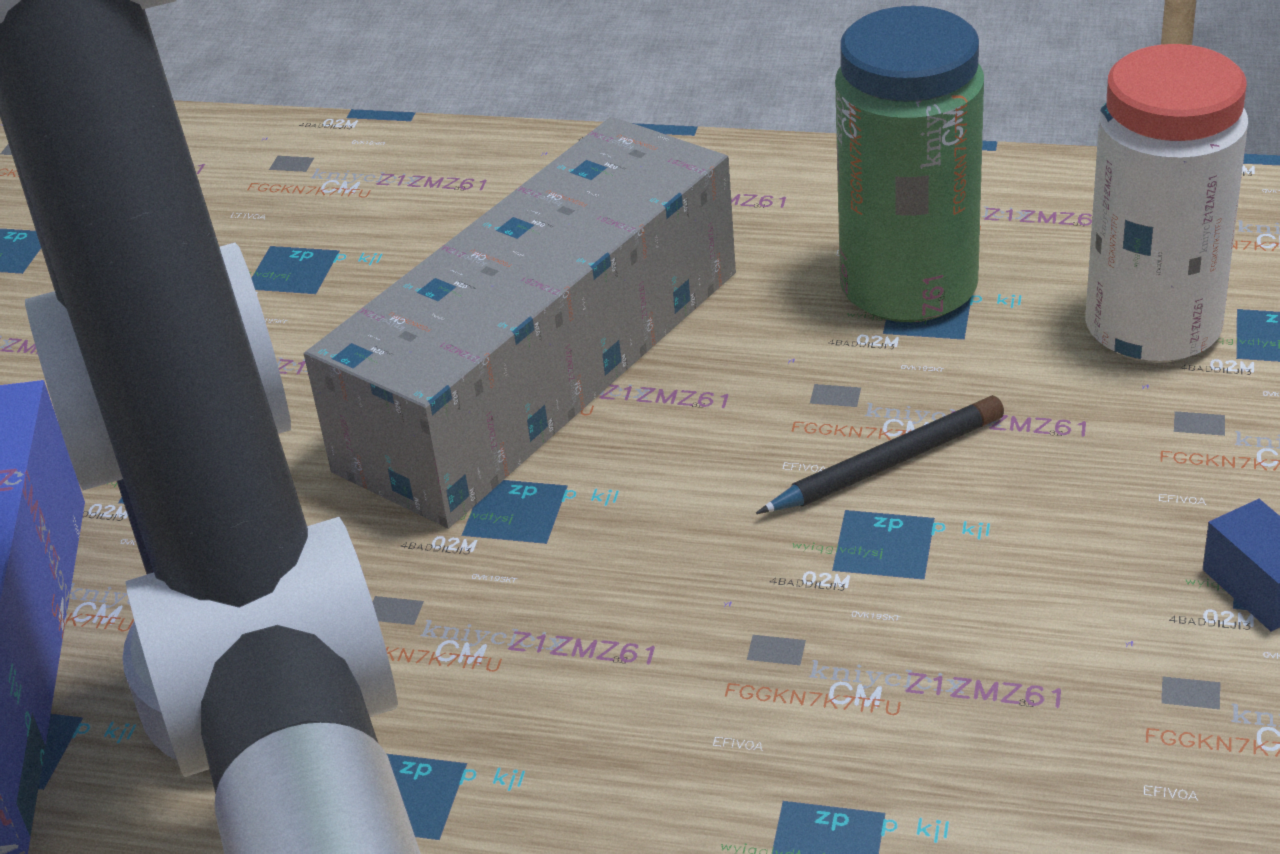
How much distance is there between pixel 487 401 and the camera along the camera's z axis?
0.885m

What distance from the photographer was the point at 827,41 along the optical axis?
2.487 m

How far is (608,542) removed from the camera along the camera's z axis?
0.881 meters

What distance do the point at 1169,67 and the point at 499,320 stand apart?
299 mm

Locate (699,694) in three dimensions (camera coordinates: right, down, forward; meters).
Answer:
(0.023, 0.103, 0.812)

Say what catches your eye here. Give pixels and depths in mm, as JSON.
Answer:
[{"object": "pen", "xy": [888, 454], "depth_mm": 895}, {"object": "block", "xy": [1247, 559], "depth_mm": 810}]

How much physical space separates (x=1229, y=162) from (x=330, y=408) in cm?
39.0

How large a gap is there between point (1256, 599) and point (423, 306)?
0.362 m

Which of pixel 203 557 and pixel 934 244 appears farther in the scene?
pixel 934 244

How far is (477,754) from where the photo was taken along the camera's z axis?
79.8 centimetres

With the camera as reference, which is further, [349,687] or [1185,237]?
[1185,237]

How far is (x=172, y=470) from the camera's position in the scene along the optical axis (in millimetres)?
668

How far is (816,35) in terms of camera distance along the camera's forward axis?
2499mm

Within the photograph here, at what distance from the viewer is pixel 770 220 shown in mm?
1051

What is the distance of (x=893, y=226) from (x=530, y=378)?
177mm

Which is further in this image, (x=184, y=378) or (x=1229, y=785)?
(x=1229, y=785)

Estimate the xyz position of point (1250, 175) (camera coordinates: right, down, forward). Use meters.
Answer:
(0.302, -0.125, 1.047)

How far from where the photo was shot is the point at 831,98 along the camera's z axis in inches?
94.08
